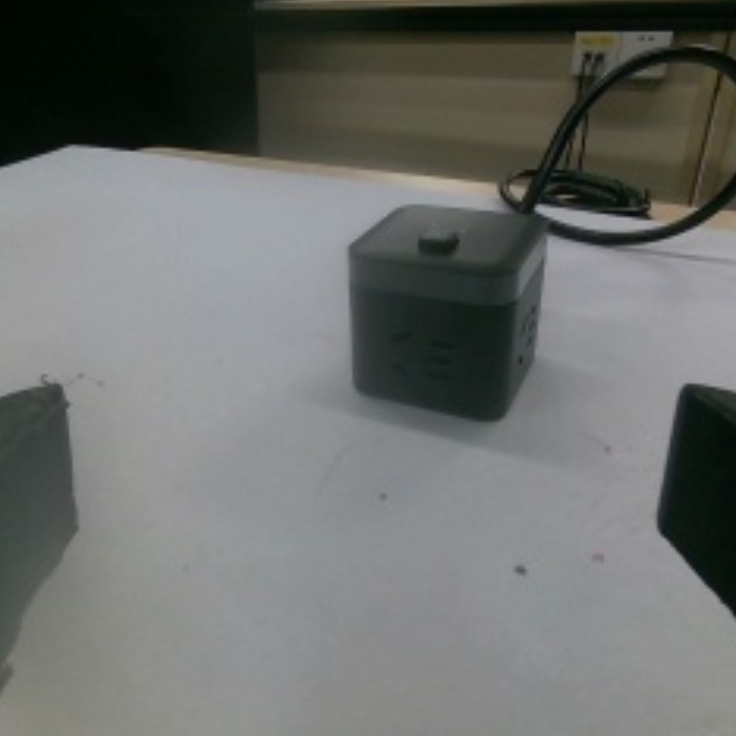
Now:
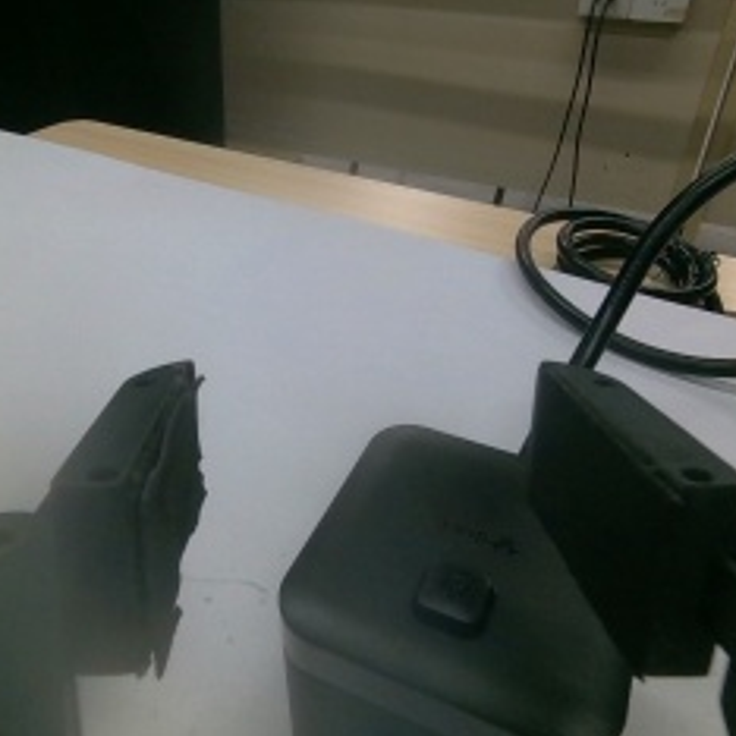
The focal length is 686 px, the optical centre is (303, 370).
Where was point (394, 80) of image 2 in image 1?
[412, 138]
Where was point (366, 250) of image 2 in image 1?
[390, 197]
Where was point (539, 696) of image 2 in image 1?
[481, 262]
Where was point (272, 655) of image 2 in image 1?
[339, 359]
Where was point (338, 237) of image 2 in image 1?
[369, 191]
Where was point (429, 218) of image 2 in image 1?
[438, 189]
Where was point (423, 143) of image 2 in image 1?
hidden
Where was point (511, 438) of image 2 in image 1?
hidden
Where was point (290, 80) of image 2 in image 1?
[318, 142]
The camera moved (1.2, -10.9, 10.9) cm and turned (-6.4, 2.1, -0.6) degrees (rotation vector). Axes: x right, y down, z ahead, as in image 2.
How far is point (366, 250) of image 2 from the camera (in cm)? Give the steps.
Match in image 1: (390, 197)
Lens distortion: small
With the camera's turn undone = (390, 197) rotated by (6.4, -2.1, 0.6) degrees = (369, 115)
Parallax in y = 115 - 250 = -135 px
Pixels from centre = 115 - 370 = -255 px
Depth = (focal length * move down - pixels from centre * move ahead) / parallax = (686 * (-10.9) - (-255) * 10.9) / (-135) = (-7477.4 - (-2779.5)) / (-135) = -4697.9 / (-135) = 34.8 cm
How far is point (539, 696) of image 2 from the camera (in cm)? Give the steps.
Match in image 1: (481, 262)
Lens distortion: small
With the camera's turn undone = (481, 262) rotated by (6.4, -2.1, 0.6) degrees = (460, 185)
Parallax in y = 185 - 696 = -511 px
Pixels from centre = 185 - 370 = -185 px
Depth = (focal length * move down - pixels from centre * move ahead) / parallax = (686 * (-10.9) - (-185) * 10.9) / (-511) = (-7477.4 - (-2016.5)) / (-511) = -5460.9 / (-511) = 10.7 cm
